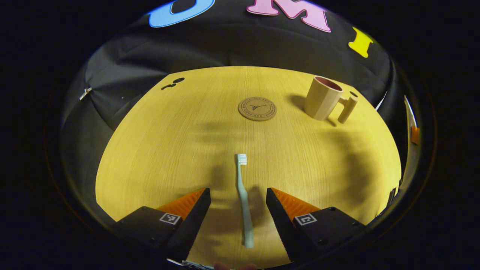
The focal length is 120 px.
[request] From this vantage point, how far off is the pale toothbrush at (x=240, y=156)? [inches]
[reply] Looks like 7.9 in.
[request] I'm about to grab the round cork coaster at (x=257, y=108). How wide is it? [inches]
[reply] Close to 3.7 in.
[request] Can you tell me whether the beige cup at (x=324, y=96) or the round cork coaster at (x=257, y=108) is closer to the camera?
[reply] The beige cup is closer to the camera.
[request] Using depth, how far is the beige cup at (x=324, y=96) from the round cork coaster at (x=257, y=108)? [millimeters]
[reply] Straight line: 165 mm.
